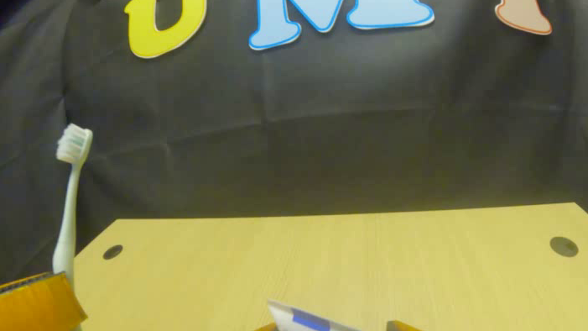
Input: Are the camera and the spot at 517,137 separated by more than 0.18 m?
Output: yep
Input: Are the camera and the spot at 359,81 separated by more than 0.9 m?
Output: nope
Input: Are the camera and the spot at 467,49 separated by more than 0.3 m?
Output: yep
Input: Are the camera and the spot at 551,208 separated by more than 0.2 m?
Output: yep
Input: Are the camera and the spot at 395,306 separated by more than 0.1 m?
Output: yep
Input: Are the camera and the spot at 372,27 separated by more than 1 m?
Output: nope
